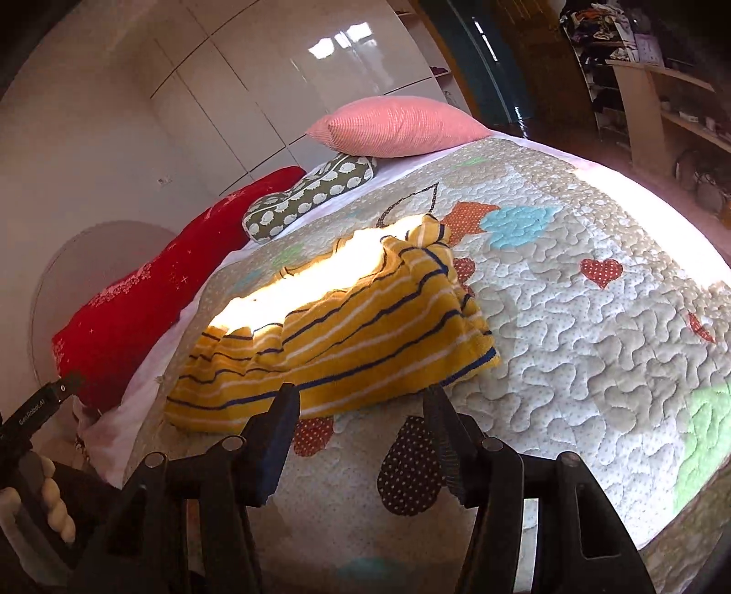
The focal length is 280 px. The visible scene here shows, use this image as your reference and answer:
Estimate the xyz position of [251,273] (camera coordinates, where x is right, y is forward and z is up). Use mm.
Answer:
(-254, 623, 98)

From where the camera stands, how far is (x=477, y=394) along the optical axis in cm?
17.9

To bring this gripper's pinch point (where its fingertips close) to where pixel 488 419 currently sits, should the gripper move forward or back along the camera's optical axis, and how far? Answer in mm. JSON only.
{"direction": "forward", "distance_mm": 32}

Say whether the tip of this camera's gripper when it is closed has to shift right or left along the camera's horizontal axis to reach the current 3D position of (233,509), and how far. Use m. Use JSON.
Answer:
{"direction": "left", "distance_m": 0.031}

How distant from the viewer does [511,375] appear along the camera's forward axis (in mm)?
175

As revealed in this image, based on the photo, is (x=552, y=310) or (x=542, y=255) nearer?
(x=552, y=310)

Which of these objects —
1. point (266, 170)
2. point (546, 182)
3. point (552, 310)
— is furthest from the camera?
point (266, 170)

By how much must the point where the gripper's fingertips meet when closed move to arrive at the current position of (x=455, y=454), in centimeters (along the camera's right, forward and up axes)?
(2.7, -5.7, -0.5)

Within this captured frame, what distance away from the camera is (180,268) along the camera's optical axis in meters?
0.726

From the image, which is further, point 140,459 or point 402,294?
point 140,459

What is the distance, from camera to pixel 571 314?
173 mm

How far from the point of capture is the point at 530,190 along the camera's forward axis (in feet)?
0.990

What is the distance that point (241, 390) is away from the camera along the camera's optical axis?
25.4cm

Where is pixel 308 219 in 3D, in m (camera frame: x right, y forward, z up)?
(-0.138, 0.710, 0.255)

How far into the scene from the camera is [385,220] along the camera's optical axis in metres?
0.456

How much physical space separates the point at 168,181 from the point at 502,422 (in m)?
2.530

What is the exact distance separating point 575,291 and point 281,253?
0.555m

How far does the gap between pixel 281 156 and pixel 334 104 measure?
610 millimetres

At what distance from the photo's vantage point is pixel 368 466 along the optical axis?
0.176 metres

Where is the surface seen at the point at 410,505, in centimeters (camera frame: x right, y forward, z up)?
(3.1, 14.5, -11.9)

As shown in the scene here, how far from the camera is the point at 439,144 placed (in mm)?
590

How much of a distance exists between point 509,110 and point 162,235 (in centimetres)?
347.7

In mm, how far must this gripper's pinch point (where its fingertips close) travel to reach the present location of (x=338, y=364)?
93

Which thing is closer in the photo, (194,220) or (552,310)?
(552,310)

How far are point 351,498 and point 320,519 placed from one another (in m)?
0.030

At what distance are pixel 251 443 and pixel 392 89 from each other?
2.263 m

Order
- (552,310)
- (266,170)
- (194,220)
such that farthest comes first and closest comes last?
(266,170), (194,220), (552,310)
